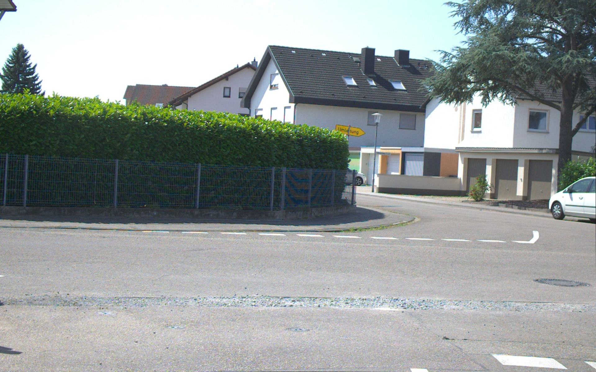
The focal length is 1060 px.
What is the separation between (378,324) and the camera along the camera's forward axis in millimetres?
9904

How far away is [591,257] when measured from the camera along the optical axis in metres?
18.1

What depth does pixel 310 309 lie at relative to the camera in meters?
10.6

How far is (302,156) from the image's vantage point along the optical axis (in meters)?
27.6

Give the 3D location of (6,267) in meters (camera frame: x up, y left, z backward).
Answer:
(-1.01, 3.46, -12.70)

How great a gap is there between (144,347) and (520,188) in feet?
159

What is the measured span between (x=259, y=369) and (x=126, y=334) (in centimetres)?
164

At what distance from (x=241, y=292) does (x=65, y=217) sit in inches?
431

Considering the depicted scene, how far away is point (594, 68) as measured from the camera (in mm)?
42026

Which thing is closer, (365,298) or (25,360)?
(25,360)

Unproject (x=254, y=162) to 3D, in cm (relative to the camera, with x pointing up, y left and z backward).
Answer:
(47, 100, -2574)

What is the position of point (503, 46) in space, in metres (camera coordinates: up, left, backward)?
(5.47, -8.40, -43.16)

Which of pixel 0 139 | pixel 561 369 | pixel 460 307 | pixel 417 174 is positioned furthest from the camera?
pixel 417 174

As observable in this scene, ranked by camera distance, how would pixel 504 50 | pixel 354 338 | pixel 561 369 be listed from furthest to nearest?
pixel 504 50 → pixel 354 338 → pixel 561 369

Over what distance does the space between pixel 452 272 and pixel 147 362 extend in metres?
7.61

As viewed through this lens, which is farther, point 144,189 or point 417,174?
point 417,174

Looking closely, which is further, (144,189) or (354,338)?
(144,189)

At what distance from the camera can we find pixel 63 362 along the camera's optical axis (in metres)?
7.66

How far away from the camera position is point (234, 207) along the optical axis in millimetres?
25259

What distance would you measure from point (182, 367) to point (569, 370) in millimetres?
2994

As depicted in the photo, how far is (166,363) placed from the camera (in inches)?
304

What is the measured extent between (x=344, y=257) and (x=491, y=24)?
33.8m

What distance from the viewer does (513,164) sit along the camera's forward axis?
5551cm
